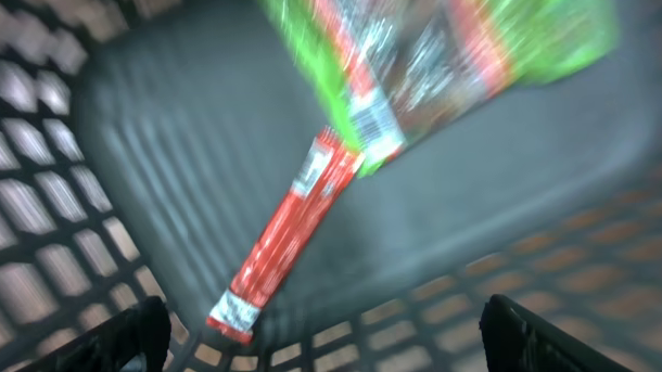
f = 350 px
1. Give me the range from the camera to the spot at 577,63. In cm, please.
21.8 cm
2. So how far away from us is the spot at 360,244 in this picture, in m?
0.245 m
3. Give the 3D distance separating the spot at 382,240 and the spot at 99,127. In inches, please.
8.0 in
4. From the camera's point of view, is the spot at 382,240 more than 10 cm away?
Yes
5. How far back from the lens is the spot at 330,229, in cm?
24.3 cm
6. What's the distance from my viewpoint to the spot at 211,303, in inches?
9.7 in
